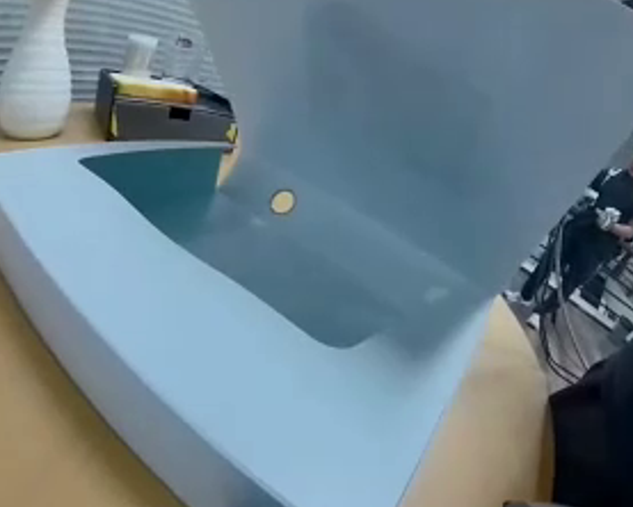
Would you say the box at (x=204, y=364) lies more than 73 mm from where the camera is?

Yes

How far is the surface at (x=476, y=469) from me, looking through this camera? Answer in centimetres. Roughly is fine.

The camera is 17 cm from the surface at (x=476, y=469).

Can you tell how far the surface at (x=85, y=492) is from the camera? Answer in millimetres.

Around 102 mm.

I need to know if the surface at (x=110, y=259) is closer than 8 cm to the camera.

No

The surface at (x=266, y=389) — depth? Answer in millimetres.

It's roughly 95 mm from the lens.

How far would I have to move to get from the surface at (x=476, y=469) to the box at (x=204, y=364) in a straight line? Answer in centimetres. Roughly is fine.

approx 17 cm

